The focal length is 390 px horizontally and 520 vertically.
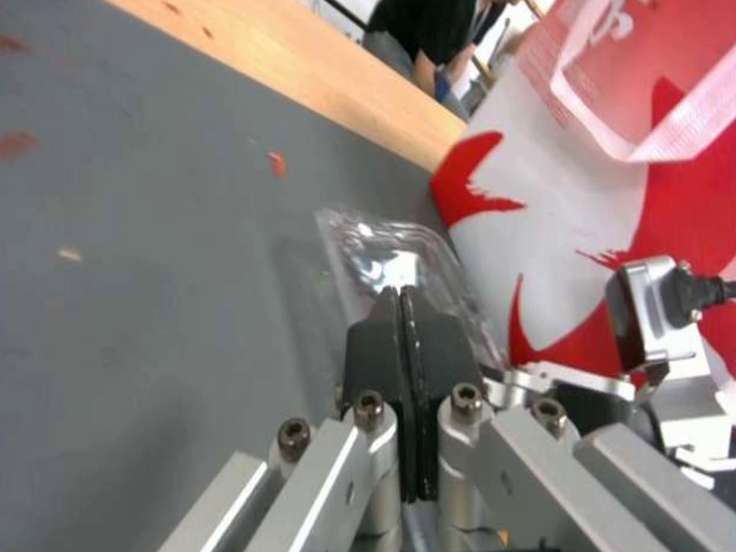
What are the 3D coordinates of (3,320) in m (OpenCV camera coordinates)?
(-0.136, 0.012, 0.141)

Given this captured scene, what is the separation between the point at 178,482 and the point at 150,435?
0.72 inches

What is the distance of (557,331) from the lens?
1.003 feet

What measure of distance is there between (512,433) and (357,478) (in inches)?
1.38

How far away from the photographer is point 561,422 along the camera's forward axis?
91 millimetres

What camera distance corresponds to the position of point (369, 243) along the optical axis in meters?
0.33

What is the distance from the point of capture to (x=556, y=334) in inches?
12.10

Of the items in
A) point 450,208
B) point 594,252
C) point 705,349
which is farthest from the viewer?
point 450,208

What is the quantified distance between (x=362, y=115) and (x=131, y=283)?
13.13 inches

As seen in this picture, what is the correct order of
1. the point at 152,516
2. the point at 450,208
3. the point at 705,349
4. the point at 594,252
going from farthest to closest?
the point at 450,208 → the point at 594,252 → the point at 705,349 → the point at 152,516

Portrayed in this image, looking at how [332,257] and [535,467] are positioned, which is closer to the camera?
[535,467]

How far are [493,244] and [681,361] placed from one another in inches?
7.58

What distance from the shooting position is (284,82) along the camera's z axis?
1.249 feet

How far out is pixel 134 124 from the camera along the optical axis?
0.757 ft

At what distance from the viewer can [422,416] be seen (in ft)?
0.34

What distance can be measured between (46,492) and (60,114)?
15.3 centimetres

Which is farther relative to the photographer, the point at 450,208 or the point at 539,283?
the point at 450,208

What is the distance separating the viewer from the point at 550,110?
0.34m

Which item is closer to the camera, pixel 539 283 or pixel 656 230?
pixel 656 230

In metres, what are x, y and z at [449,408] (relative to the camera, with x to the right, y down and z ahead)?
(0.021, 0.026, 0.099)

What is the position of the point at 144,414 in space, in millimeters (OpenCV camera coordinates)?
(-90, 42, 153)

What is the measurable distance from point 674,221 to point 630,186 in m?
0.03

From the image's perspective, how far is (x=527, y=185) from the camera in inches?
13.55
